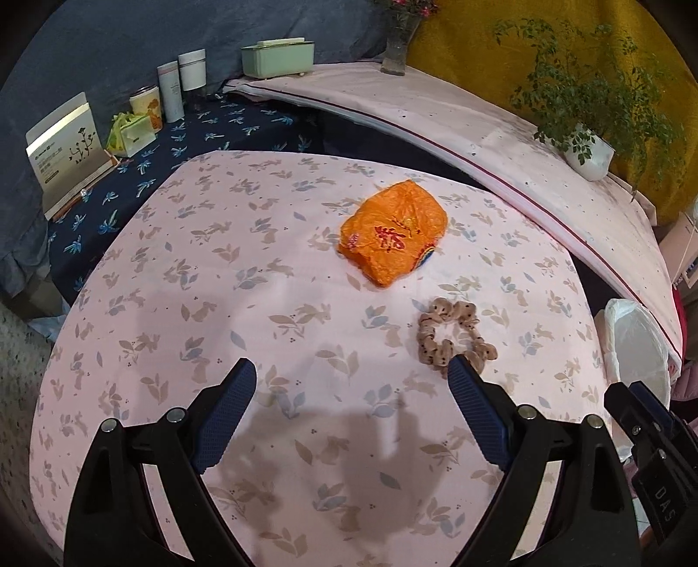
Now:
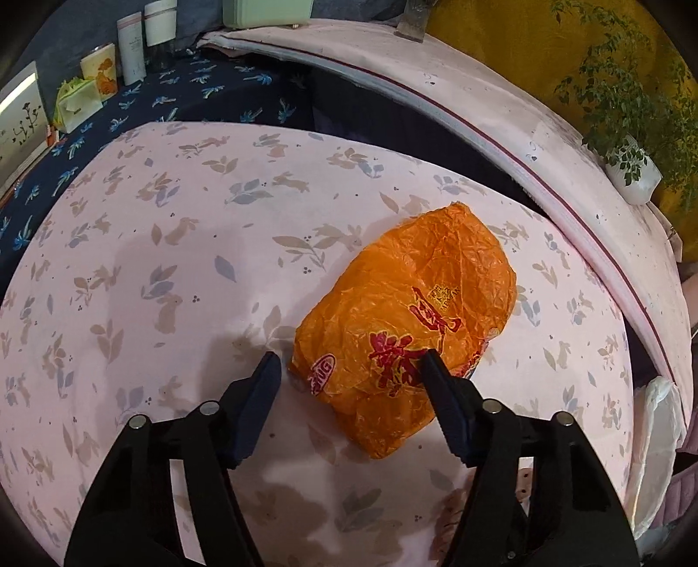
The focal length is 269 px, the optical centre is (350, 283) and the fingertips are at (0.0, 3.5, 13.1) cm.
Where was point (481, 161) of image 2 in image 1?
[439, 162]
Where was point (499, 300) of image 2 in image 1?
[438, 221]
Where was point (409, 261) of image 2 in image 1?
[389, 205]
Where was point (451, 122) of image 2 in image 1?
[416, 141]
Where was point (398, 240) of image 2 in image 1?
[383, 197]
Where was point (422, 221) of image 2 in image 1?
[393, 188]
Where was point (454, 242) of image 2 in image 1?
[409, 196]
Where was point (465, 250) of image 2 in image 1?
[416, 199]
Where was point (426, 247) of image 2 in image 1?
[397, 200]
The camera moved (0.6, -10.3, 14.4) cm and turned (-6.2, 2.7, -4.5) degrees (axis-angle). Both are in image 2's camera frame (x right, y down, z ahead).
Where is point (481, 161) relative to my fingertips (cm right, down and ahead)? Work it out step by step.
Match in image 1: (439, 162)
Lens distortion: too large to triangulate
Estimated depth ~ 25.2 cm
Right of the camera ~ 14.7 cm
Down from the camera ~ -13.7 cm
From the fingertips = (right, down, depth) - fingertips = (14.7, -13.7, 25.2) - (0.0, 3.5, 13.1) = (14.7, -17.2, 12.1) cm
Between the fingers? no
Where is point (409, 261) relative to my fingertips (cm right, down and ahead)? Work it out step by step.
Match in image 1: (389, 205)
Lens distortion: small
Without the rotation = (389, 205) rotated by (6.2, -2.7, 4.5) degrees = (385, 176)
Shift in y = 176 - 261 = -85 px
Pixels from centre = 176 - 283 = -107 px
Depth = (focal length * move down - pixels from centre * move ahead) / shift = (269 * (-10.3) - (-107) * 14.4) / (-85) = (-2770.7 - (-1540.8)) / (-85) = -1229.9 / (-85) = 14.5 cm
Right of the camera = (x - centre x) * depth / focal length = (409 - 350) * 14.5 / 269 = 3.2 cm
Down from the camera = (y - centre y) * depth / focal length = (261 - 283) * 14.5 / 269 = -1.2 cm
From the fingertips = (right, down, depth) - fingertips = (3.2, -1.2, 14.5) - (0.0, 3.5, 13.1) = (3.2, -4.7, 1.4) cm
Between the fingers? no
